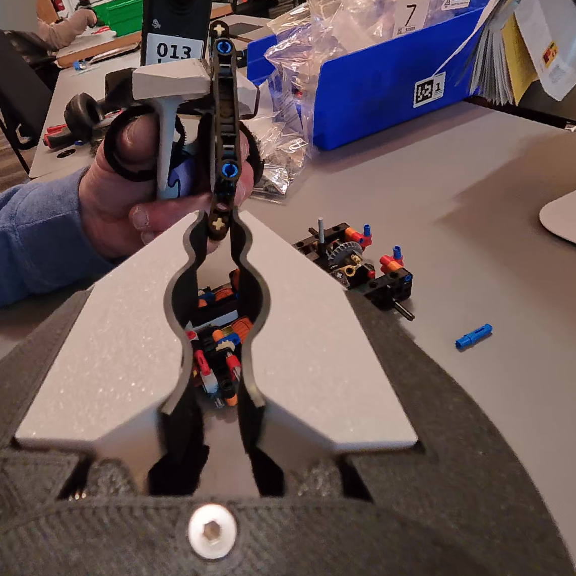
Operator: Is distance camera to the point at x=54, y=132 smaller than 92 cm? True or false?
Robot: true
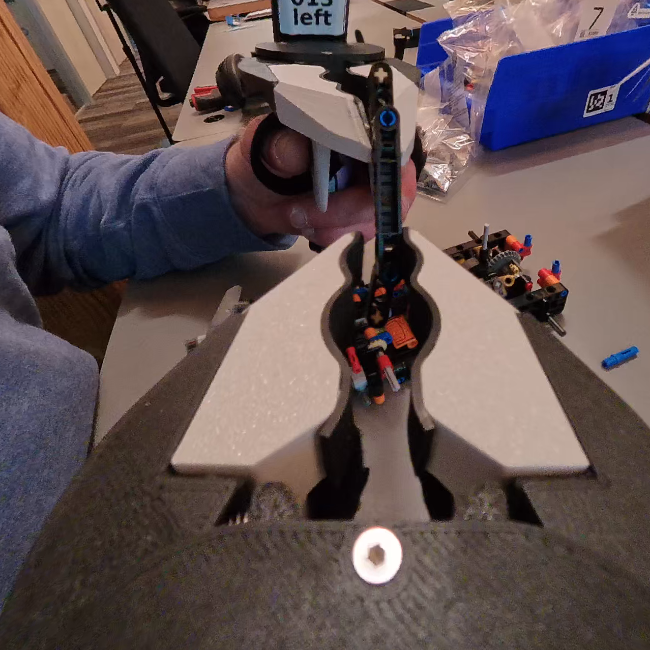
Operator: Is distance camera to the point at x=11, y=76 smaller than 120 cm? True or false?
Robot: true
